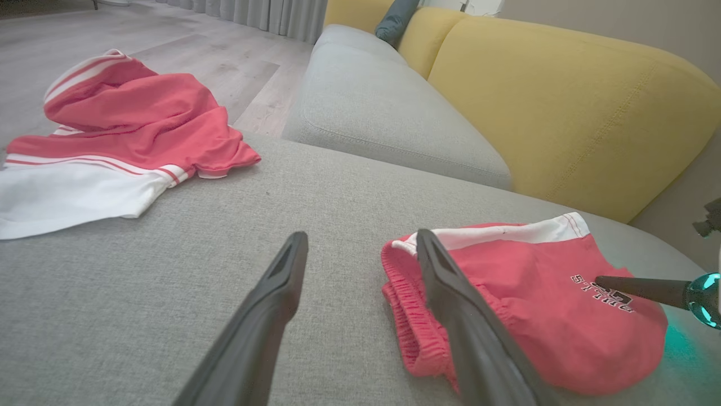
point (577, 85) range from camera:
60.1 cm
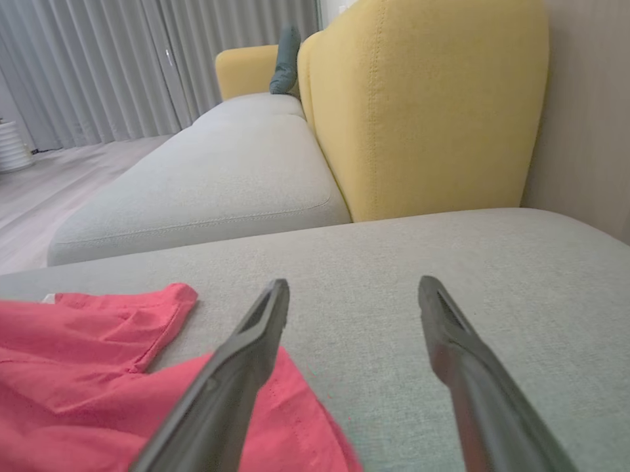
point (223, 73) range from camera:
266.3 cm
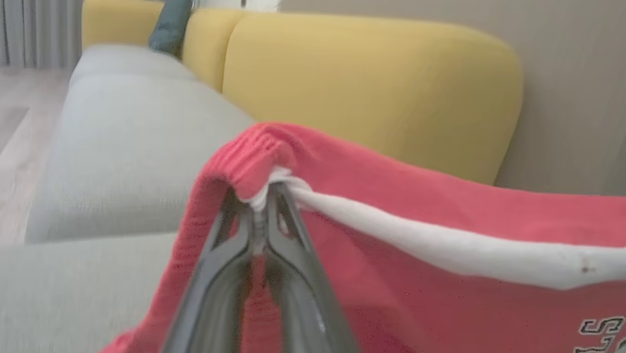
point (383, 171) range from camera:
12.7 cm
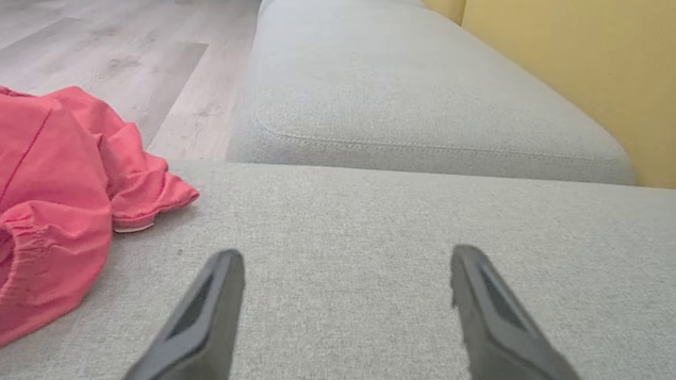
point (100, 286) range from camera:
29.4 cm
